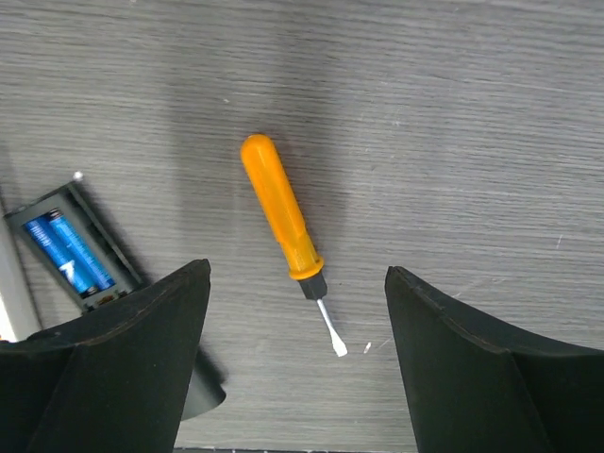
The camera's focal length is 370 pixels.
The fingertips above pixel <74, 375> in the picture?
Yes

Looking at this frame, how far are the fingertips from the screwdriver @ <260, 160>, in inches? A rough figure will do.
Around 2 in

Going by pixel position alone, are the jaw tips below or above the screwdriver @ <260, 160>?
Below

